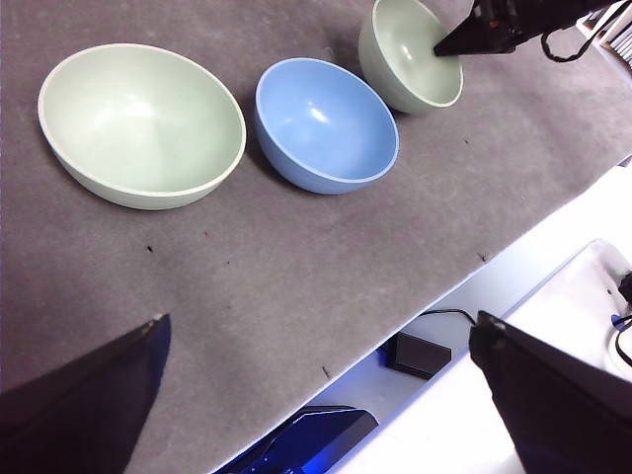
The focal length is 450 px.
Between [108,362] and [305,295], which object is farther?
[305,295]

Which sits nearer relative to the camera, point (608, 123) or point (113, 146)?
point (113, 146)

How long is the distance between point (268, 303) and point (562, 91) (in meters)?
0.64

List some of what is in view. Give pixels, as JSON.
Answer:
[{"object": "black box", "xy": [420, 354]}]

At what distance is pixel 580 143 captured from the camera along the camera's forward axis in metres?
0.67

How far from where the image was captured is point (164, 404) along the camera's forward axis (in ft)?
0.94

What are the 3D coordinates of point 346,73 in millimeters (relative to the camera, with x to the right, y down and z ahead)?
(22, -159, 436)

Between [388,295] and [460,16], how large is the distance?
1.747ft

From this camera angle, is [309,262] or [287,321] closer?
[287,321]

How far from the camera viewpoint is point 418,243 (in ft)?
1.45

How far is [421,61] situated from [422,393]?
0.39 m

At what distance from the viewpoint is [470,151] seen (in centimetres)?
55.1

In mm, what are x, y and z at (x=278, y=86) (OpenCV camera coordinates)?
(-40, -137, 408)

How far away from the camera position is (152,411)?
0.925 feet

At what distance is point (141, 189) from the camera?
34.5 centimetres

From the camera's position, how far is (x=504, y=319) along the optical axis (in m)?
0.46

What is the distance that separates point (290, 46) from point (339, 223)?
0.747 ft

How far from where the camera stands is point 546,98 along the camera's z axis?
697 millimetres
